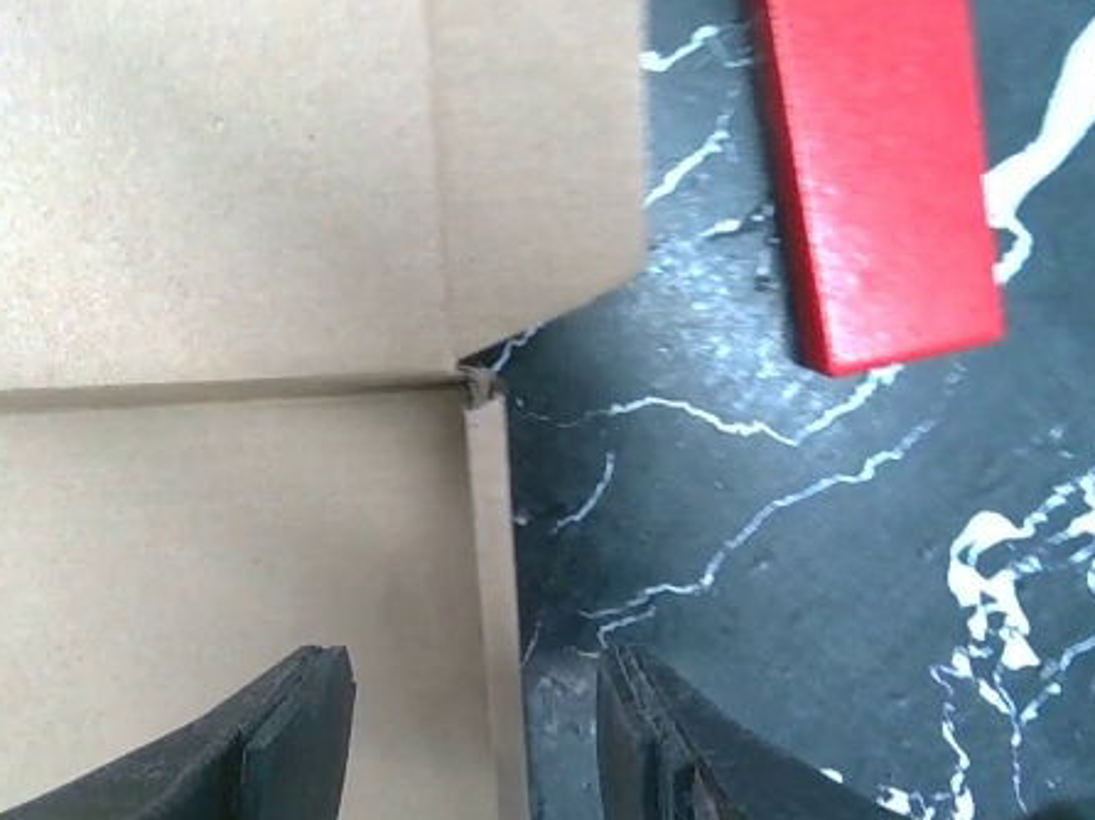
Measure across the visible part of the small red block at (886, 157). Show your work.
Real size ≈ 3.0 cm
Edges: (775, 169), (982, 147)
Size in pixels = sqrt((982 - 775)^2 + (169 - 147)^2) = 208 px
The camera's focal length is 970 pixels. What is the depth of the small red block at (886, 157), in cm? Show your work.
Distance from the camera = focal length * real size / size in pixels = 970 * 3.0 / 208 = 14.0 cm
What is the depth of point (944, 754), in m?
0.18
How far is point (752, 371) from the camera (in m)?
0.17
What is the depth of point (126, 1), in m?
0.12
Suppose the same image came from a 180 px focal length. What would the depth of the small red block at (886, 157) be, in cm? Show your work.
Distance from the camera = focal length * real size / size in pixels = 180 * 3.0 / 208 = 2.6 cm
